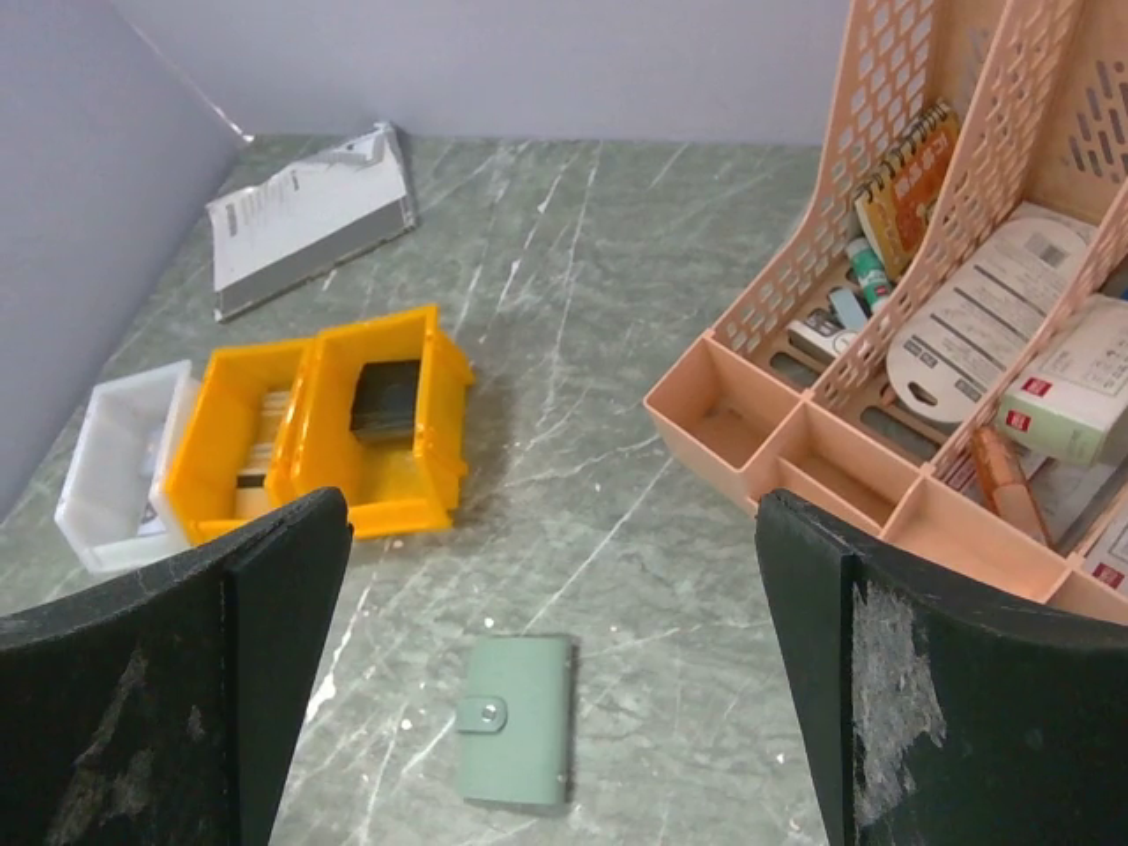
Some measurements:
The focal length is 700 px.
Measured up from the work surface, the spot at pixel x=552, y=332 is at 0.00 m.
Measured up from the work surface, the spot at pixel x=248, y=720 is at 0.40 m.
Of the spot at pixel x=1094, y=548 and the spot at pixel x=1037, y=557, the spot at pixel x=1037, y=557 is higher.
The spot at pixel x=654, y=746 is 0.00 m above the work surface.
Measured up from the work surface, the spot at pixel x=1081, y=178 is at 0.05 m.
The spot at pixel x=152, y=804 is 0.41 m above the work surface.
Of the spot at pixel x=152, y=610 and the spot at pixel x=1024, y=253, the spot at pixel x=1024, y=253 is lower.
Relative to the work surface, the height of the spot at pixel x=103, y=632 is 0.43 m.
